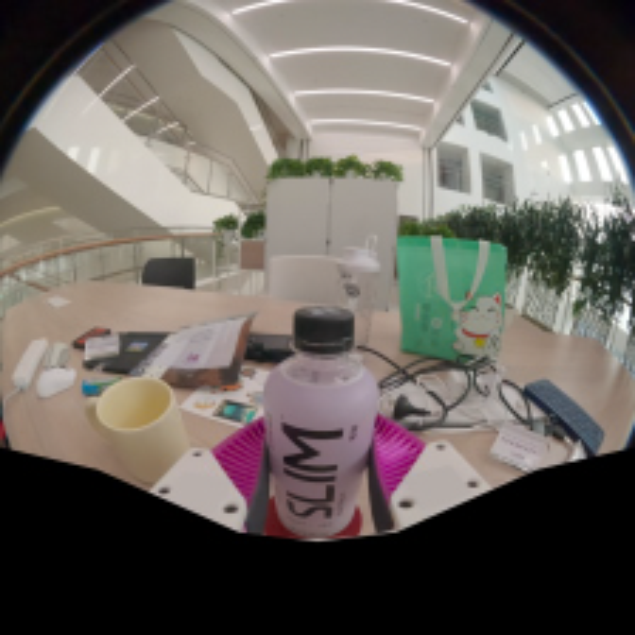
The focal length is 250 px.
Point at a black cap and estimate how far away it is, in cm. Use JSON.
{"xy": [316, 330], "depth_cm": 9.3}
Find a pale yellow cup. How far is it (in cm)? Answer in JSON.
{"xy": [148, 406], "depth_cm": 22.0}
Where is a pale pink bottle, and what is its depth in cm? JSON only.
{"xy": [321, 403], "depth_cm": 8.7}
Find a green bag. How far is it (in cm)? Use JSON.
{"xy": [452, 290], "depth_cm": 44.9}
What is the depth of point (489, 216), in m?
3.036
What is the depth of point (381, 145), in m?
5.701
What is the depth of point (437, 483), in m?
0.066
